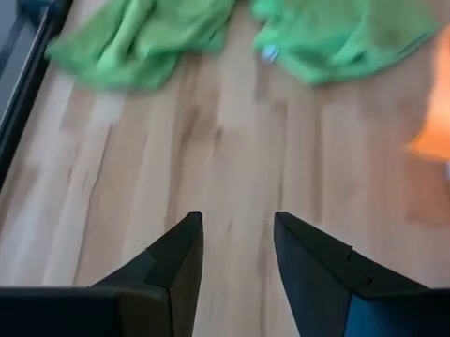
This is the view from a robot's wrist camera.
In the pointing direction, the distance still to close between the jaws and the lime green microfiber towel at column 333, row 38 is 318mm.
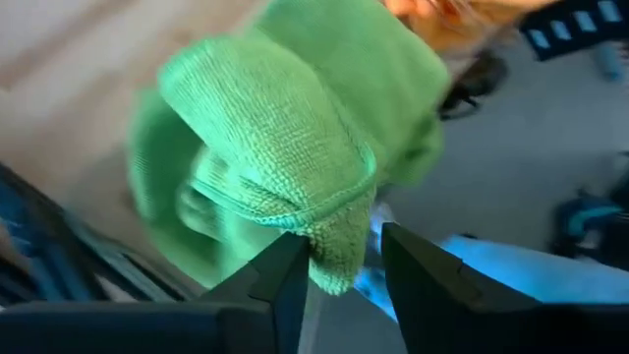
In the pointing direction, the distance still to close between the jaws and the green towel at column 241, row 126 is 10mm.
